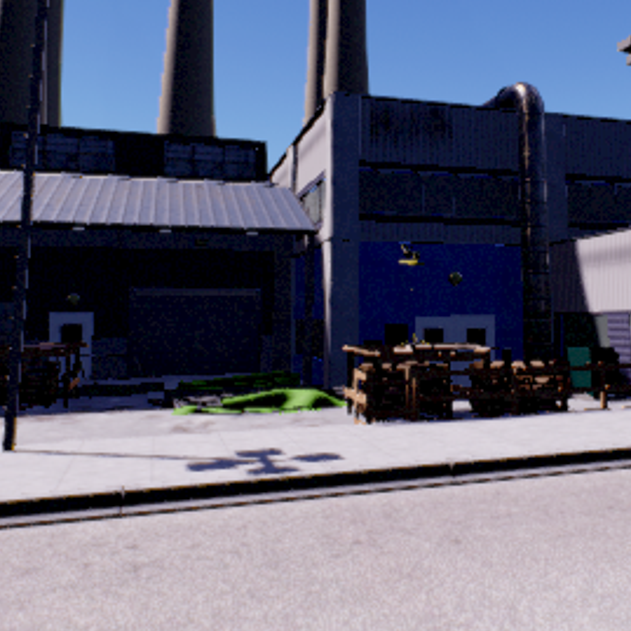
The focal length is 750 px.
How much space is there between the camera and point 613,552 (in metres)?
8.55

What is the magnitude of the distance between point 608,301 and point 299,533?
16219 mm

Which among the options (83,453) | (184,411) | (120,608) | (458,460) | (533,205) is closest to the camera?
(120,608)

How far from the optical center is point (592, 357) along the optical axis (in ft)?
72.1

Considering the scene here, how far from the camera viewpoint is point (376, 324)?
25.5 meters

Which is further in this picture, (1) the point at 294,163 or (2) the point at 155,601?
(1) the point at 294,163

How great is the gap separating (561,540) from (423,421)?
880 cm

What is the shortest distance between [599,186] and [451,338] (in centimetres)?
848

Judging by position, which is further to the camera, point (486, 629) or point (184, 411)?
point (184, 411)

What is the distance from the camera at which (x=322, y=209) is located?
91.8 feet

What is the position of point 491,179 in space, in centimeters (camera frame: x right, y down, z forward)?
(649, -500, 2643)

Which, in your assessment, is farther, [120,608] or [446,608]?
[120,608]

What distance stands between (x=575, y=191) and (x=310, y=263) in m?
10.4

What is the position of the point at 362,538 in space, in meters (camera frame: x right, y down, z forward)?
(0.66, 2.64, 9.73)

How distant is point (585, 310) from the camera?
2433 centimetres

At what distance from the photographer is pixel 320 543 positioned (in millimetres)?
9650

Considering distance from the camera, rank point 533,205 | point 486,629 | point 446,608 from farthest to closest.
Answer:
point 533,205 → point 446,608 → point 486,629

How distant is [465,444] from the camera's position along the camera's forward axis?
1450 cm

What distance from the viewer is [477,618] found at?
7035mm

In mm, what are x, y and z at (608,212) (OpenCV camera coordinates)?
(11372, -3958, 27357)

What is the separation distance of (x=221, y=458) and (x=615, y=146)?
20.7 meters

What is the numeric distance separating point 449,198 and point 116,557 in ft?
63.0

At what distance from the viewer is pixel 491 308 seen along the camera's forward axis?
26.3 m
